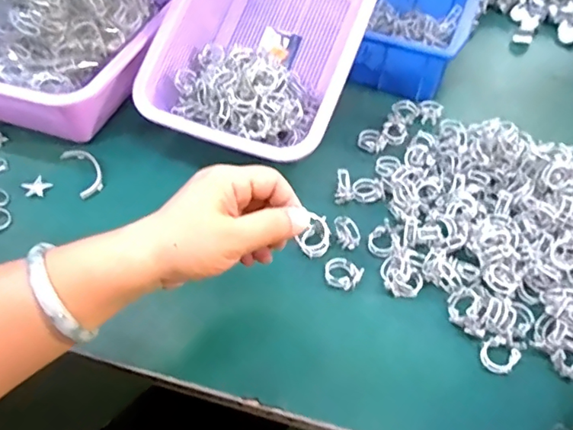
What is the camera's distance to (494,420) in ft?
1.212

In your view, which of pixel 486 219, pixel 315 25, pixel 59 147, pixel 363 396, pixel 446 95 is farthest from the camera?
pixel 446 95

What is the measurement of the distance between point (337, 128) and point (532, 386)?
31.3cm

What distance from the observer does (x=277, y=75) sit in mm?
480

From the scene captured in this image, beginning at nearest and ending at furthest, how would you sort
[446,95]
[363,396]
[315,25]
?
[363,396]
[315,25]
[446,95]

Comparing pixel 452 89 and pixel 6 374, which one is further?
pixel 452 89

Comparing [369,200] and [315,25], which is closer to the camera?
[369,200]

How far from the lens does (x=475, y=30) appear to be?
69.9 centimetres

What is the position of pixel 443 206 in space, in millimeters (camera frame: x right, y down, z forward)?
(145, -8, 481)

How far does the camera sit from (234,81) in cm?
47.9

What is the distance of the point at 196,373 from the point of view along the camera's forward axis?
406mm

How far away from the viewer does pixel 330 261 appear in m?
0.444

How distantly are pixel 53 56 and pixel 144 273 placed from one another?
287 millimetres

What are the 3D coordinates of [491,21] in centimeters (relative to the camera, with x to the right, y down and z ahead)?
(28.0, -26.4, 71.0)

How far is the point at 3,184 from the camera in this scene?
49.0cm

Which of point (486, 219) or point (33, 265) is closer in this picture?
point (33, 265)

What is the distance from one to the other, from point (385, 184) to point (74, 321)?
0.307 m

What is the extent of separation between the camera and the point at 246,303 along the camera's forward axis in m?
0.432

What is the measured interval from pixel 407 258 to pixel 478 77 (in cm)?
34.1

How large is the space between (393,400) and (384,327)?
55 millimetres

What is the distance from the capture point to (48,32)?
469 millimetres

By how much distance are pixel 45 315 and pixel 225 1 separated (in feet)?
1.352

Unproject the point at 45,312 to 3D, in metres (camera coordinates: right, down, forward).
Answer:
(-0.138, 0.056, 0.297)
